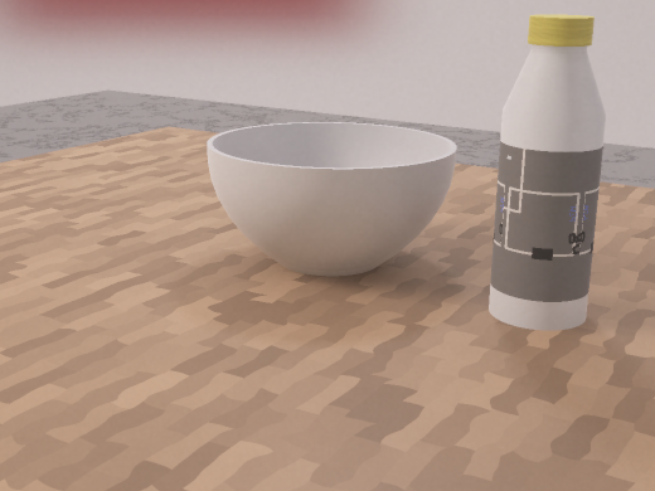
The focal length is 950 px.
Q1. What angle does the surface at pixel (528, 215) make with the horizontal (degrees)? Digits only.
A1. 90

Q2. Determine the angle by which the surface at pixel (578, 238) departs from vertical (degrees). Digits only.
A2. 0

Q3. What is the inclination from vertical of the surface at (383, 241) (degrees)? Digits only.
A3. 36

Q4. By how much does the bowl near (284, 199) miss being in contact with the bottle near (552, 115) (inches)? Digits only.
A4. 1.5

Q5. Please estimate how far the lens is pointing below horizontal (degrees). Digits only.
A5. 17

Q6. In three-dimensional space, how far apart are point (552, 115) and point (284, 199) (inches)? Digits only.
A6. 5.6

